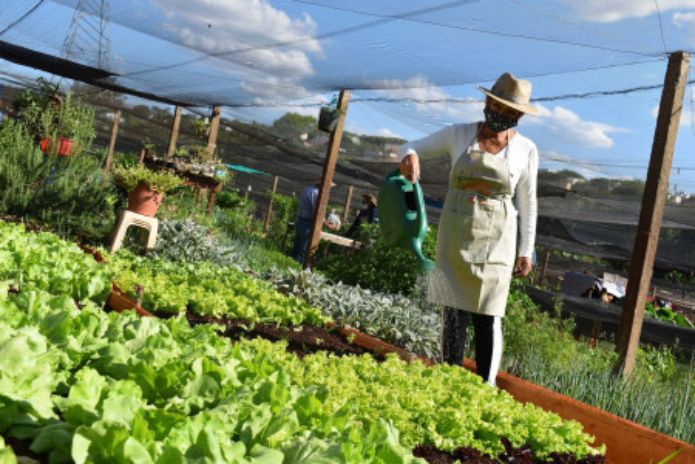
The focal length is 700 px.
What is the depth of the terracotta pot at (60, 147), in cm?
704.7
